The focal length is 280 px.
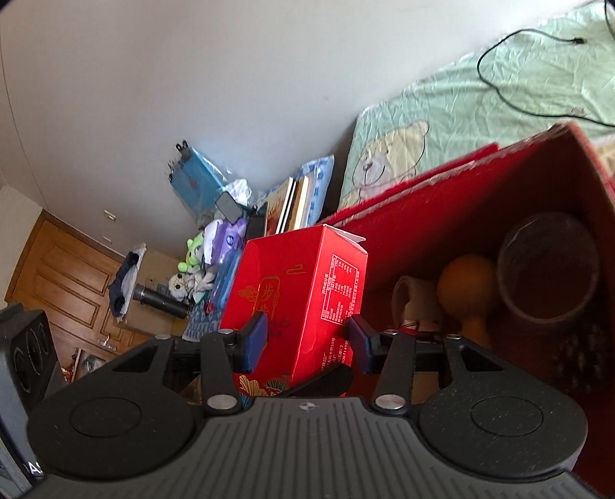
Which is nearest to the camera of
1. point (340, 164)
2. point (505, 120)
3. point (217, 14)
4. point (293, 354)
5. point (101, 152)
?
point (293, 354)

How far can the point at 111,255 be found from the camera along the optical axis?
2.03 meters

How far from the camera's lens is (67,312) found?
166.9 cm

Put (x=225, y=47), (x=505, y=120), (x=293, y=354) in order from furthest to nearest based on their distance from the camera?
1. (x=225, y=47)
2. (x=505, y=120)
3. (x=293, y=354)

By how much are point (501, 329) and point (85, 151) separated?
4.571ft

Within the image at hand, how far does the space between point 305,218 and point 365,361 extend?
1.523 ft

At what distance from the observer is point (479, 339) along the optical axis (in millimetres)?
179

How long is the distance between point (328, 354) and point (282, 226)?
448 millimetres

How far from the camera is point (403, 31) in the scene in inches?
15.17

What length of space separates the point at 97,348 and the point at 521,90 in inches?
107.79

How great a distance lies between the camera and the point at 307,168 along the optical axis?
0.66 m

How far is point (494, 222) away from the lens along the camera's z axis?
0.593ft

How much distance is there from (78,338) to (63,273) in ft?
1.80

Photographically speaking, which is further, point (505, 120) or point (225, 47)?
point (225, 47)

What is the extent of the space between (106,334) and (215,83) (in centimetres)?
223.4

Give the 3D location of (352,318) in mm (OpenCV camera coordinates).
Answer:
(21, 34, 135)

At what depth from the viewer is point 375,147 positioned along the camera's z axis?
0.47 metres

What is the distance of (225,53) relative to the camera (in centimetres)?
49.6

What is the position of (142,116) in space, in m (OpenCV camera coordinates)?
(-0.506, -0.402, 0.693)

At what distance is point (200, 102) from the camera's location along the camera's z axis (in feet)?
2.07

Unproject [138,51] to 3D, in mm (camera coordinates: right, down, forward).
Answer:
(-424, -491, 489)

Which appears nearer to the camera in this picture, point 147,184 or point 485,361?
point 485,361

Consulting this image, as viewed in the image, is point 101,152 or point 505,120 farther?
point 101,152
